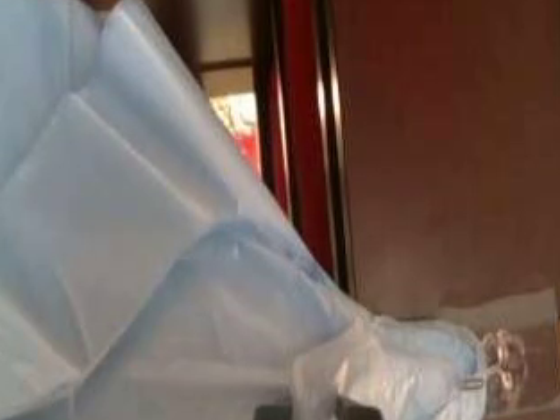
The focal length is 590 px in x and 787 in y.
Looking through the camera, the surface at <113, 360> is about 23 cm away.
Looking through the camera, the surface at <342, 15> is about 28 cm away.
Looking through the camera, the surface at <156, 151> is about 24 cm away.
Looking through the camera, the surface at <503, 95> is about 28 cm away.
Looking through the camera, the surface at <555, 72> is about 29 cm away.
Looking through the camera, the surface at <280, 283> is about 24 cm away.
